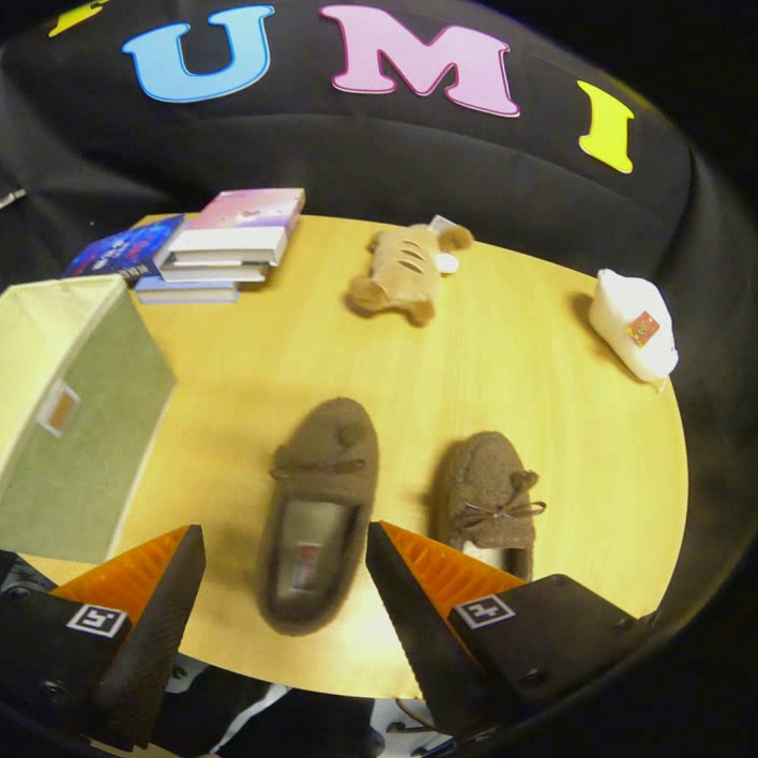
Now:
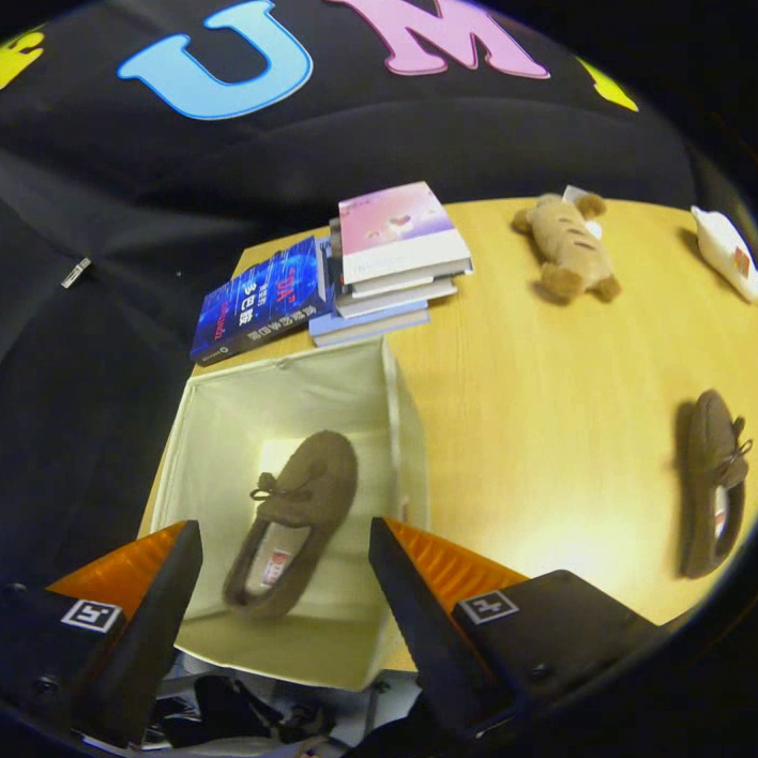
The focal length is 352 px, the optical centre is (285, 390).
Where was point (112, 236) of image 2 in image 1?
[52, 177]
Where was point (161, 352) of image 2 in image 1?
hidden
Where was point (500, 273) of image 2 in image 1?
[322, 278]
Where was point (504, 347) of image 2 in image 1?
[281, 334]
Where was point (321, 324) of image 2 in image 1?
[147, 283]
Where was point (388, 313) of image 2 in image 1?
[198, 285]
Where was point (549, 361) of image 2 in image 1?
[315, 354]
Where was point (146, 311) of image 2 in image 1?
[49, 249]
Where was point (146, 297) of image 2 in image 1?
[54, 237]
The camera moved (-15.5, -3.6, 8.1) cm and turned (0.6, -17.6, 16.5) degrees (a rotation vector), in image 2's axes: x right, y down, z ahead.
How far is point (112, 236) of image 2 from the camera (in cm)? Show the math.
Same point in image 1: (52, 177)
Lens distortion: too large to triangulate
Depth ≈ 80.6 cm
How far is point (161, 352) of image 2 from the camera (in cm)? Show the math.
Same point in image 1: hidden, so can't triangulate
Depth ≈ 103.2 cm
